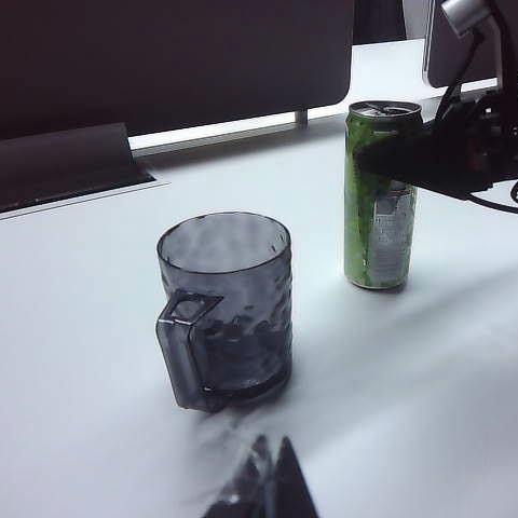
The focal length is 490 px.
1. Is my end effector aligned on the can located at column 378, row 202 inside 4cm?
No.
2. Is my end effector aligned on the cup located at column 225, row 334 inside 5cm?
No.
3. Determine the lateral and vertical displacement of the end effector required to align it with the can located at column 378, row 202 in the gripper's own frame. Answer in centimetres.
5.0cm to the right, 5.8cm down.
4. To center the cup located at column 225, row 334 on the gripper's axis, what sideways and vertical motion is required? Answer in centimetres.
4.3cm to the left, 8.4cm down.
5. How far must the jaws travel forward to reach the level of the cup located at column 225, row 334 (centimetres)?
About 14.7cm.
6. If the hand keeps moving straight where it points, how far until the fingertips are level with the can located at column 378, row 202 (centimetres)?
About 27.1cm.
